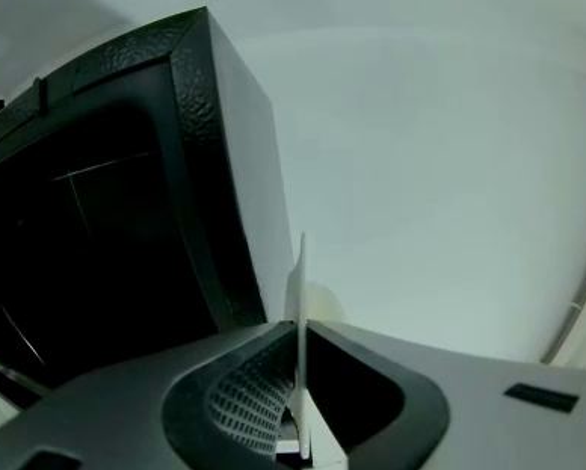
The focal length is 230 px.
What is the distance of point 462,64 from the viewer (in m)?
0.45

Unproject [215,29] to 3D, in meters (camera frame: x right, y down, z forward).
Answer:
(-0.037, -0.093, 0.077)

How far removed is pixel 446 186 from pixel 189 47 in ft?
2.50

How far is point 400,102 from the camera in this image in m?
0.51

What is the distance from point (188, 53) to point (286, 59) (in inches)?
20.38

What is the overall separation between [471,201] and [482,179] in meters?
0.09

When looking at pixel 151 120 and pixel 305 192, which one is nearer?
pixel 151 120

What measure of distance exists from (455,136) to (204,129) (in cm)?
74.1

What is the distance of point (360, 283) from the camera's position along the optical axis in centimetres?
76.4

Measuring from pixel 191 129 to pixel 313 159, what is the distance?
20.41 inches

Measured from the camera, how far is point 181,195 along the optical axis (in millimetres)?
102

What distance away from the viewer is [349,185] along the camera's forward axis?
1.997 ft

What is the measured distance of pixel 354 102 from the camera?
512mm

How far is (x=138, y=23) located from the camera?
360 millimetres

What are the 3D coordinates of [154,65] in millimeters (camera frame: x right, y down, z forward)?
(-62, -73, 76)

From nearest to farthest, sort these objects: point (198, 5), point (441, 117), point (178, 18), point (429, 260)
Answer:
point (178, 18) < point (198, 5) < point (441, 117) < point (429, 260)

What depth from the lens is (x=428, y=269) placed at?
29.56 inches

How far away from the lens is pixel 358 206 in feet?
2.09

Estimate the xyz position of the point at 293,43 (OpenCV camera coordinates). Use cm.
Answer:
(0.1, -45.9, 43.6)

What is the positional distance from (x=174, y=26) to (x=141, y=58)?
21mm

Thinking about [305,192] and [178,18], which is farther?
[305,192]

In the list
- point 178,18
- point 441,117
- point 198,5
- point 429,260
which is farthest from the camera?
point 429,260
